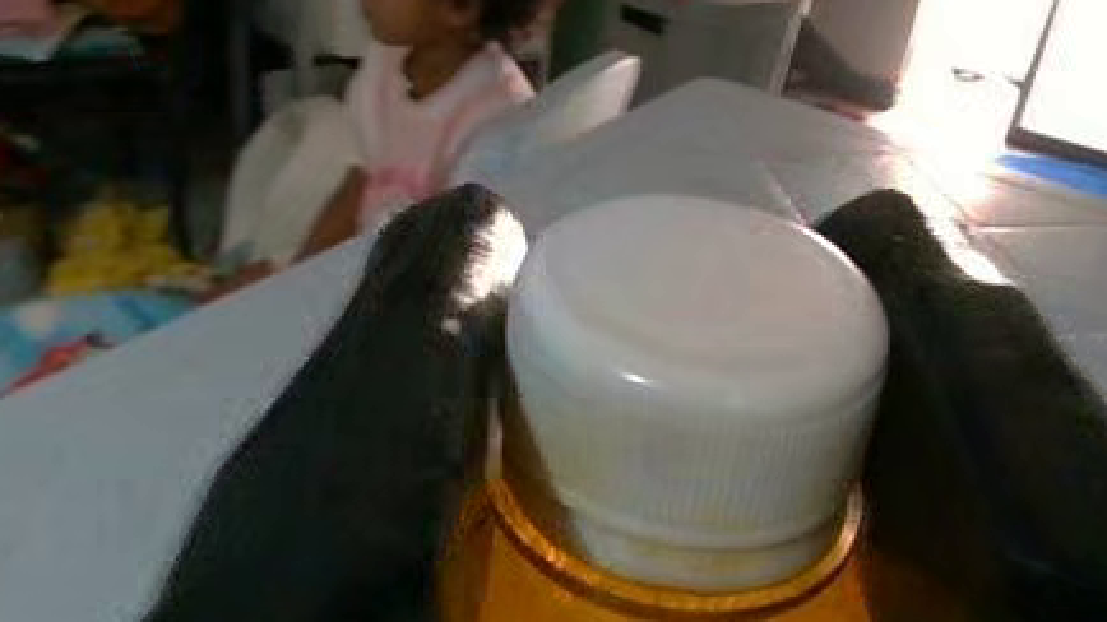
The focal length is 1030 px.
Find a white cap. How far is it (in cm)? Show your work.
Location: (697, 345)
Edges: (510, 359), (866, 430)
Span in the image = sqrt((866 - 510)^2 + (430 - 359)^2) = 363 px
Physical span: about 2.5 cm
Depth = focal length * physical span / span in the image = 1030 * 2.5 / 363 = 7.1 cm
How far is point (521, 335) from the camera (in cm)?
7.4
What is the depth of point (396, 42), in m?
1.03
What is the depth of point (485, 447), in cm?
7.2
